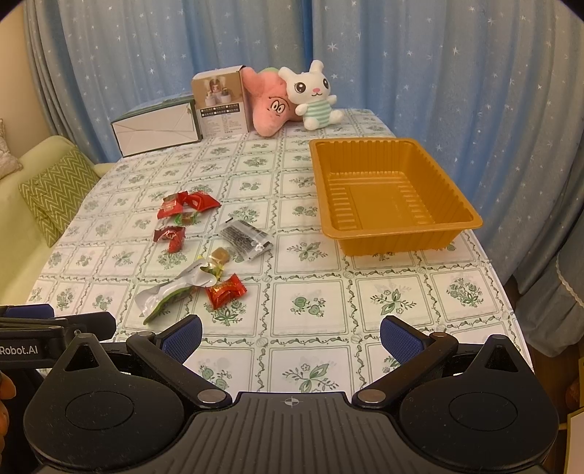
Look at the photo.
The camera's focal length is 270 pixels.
Which is nearer to the camera, would you say: the spot at x=312, y=109 or the spot at x=236, y=307?
a: the spot at x=312, y=109
b: the spot at x=236, y=307
-> b
What depth does the camera see the spot at x=277, y=337 at?
a: 41.9 centimetres
b: 28.6 centimetres
c: 19.5 centimetres
-> b
distance from camera to the spot at x=116, y=222?
a: 46.6 centimetres
b: 32.5 centimetres
-> a
